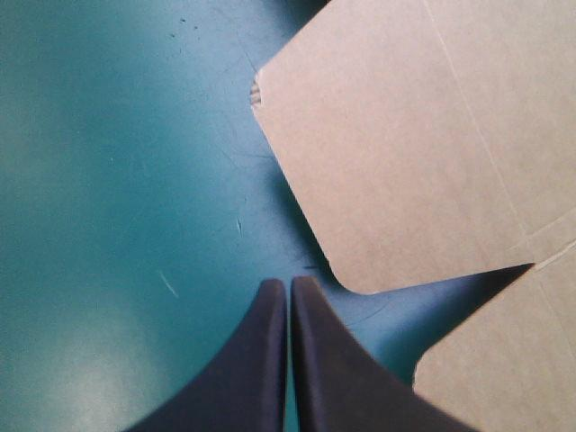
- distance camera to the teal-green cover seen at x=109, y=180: 28 cm
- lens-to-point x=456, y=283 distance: 27 cm
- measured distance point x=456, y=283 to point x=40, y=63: 30 cm
